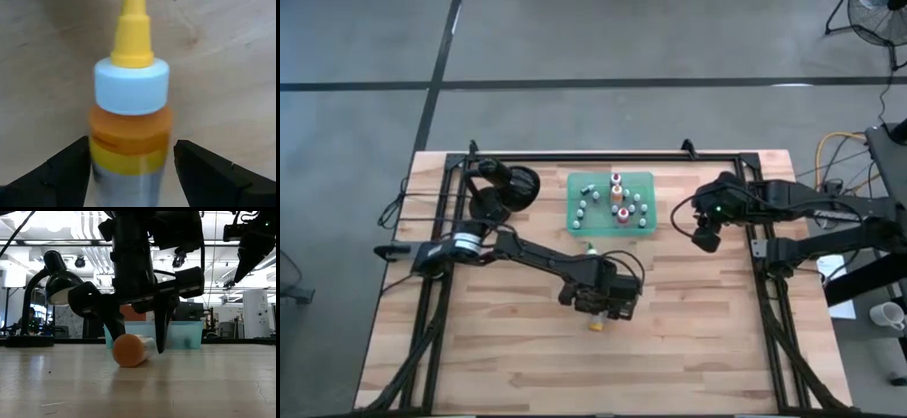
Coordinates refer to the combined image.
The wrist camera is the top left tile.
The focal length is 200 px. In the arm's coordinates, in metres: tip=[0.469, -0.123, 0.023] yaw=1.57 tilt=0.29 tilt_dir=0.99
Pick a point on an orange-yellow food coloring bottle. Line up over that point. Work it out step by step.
Orange-yellow food coloring bottle: at (129, 127)
Spot straight below the gripper: (134, 145)
Gap right in the image ≈ -0.010 m
Gap up in the image ≈ 0.026 m
Image right, in the arm's axes = (cos(yaw), sin(yaw)) = (cos(1.57), sin(1.57)) = (0.001, 1.000)
Image up, in the arm's axes = (-sin(yaw), cos(yaw)) = (-1.000, 0.001)
Move = gap right · image right + gap up · image up = -0.010 · (0.001, 1.000) + 0.026 · (-1.000, 0.001) = (-0.026, -0.010) m
Target = tip + move = (0.469, -0.123) + (-0.026, -0.010) = (0.443, -0.133) m
Distance to move = √((-0.026)² + (-0.010)²) = 0.028 m
Lined up already (within 0.02 m)? 0.028 ≥ 0.02, so no
